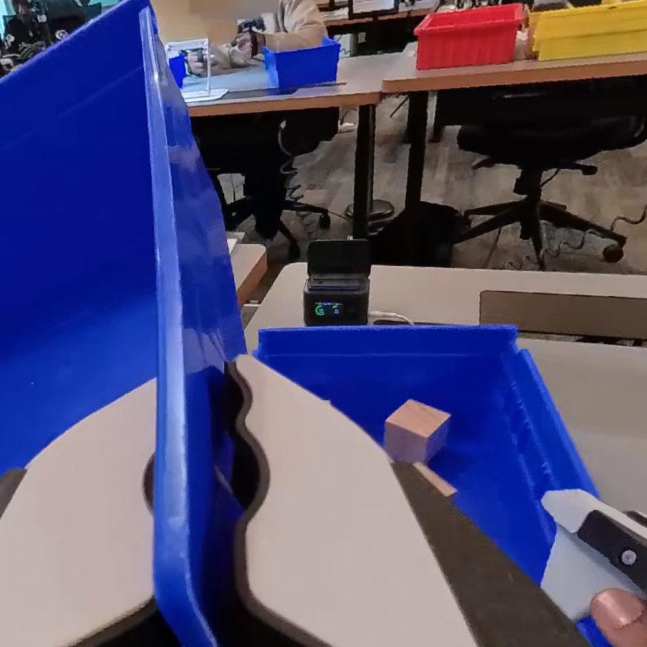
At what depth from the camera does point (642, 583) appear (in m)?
0.234

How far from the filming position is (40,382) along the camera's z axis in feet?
0.883

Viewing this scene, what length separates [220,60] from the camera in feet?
8.181

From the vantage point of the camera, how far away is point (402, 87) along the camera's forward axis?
178.9 centimetres

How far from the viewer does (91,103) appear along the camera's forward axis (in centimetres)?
28.6

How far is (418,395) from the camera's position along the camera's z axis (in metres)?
0.535

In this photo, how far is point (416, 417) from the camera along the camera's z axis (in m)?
0.502

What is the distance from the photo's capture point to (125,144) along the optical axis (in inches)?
11.82

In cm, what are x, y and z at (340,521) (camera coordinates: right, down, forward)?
(0.2, 3.0, 8.3)

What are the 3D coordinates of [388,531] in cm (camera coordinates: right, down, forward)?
(0.9, 3.1, 8.2)

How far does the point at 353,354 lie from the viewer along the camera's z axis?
20.54 inches

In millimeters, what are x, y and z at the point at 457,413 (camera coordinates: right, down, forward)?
(114, 87, 541)
